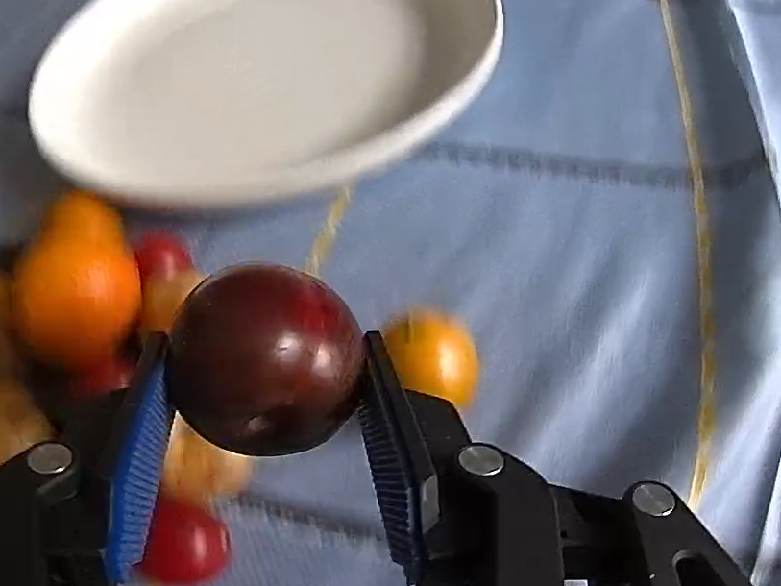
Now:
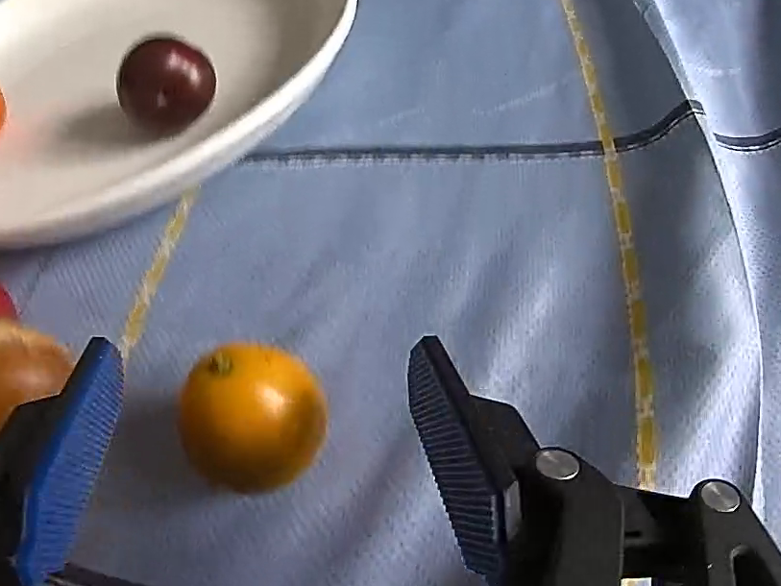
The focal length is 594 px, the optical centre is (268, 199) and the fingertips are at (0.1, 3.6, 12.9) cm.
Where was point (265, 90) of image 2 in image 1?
[422, 96]
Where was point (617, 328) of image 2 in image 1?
[692, 328]
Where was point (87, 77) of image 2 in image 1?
[241, 55]
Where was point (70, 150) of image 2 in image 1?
[238, 126]
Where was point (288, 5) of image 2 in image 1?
[432, 9]
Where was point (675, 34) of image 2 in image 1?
[760, 79]
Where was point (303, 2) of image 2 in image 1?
[444, 9]
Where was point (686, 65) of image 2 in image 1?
[766, 111]
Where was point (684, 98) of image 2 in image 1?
[761, 143]
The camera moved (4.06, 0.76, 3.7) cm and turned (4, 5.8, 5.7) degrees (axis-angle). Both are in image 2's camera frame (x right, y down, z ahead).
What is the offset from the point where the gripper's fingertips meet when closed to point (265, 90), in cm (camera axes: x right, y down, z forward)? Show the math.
Match in image 1: (422, 96)
Lens distortion: small
With the camera's turn undone = (422, 96) rotated by (-4, -5.8, -5.7) degrees = (350, 128)
Shift in x = 350 - 265 = 85 px
Pixels from centre = 350 - 268 = 82 px
Depth = (focal length × move right - pixels from centre × move ahead) / shift = (594 × 4.06 - 82 × 3.7) / 85 = (2411.64 - 303.4) / 85 = 2108.24 / 85 = 24.8 cm
Right of the camera = (x - centre x) × depth / focal length = (265 - 268) × 24.8 / 594 = -0.1 cm
Down from the camera = (y - centre y) × depth / focal length = (90 - 199) × 24.8 / 594 = -4.6 cm
From the fingertips = (right, down, depth) - fingertips = (-0.1, -4.6, 24.8) - (0.1, 3.6, 12.9) = (-0.2, -8.2, 11.9) cm
Is that point where the fingertips would close? no
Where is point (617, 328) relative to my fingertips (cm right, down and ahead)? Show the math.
Match in image 1: (692, 328)
Lens distortion: too large to triangulate
Depth by eye ≈ 14.6 cm
Right of the camera ≈ 10.0 cm
Down from the camera ≈ 3.7 cm
From the fingertips = (right, down, depth) - fingertips = (10.0, 3.7, 14.6) - (0.1, 3.6, 12.9) = (9.9, 0.1, 1.7) cm
Is that point where the fingertips would close? no
